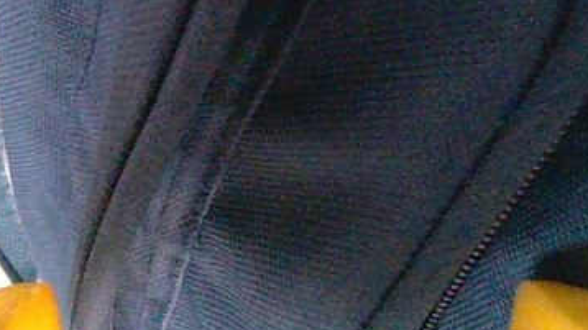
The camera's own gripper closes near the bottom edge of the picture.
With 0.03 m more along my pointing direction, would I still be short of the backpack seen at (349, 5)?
No
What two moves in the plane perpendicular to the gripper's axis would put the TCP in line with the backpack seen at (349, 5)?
Right by 0.008 m / up by 0.043 m
